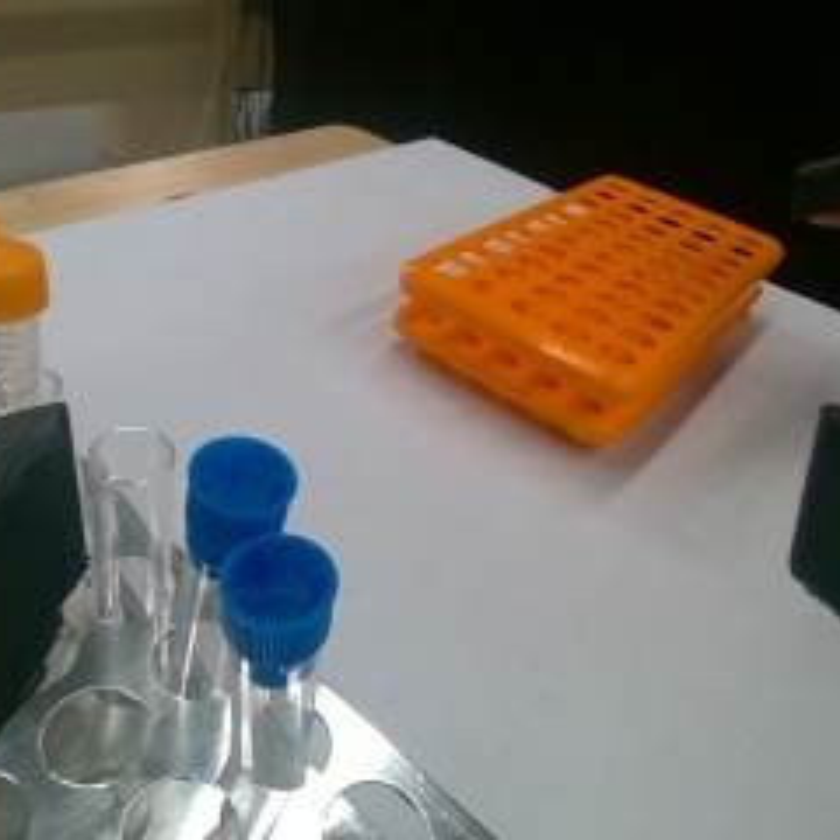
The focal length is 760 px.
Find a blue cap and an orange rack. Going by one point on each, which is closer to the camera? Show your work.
Blue cap: at (278, 582), depth ≈ 10.7 cm
Orange rack: at (575, 302), depth ≈ 35.7 cm
Compare the depths: 10.7 < 35.7
Closer: blue cap
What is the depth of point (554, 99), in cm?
121.3
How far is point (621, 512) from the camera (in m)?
0.32
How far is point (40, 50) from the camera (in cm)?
150.0
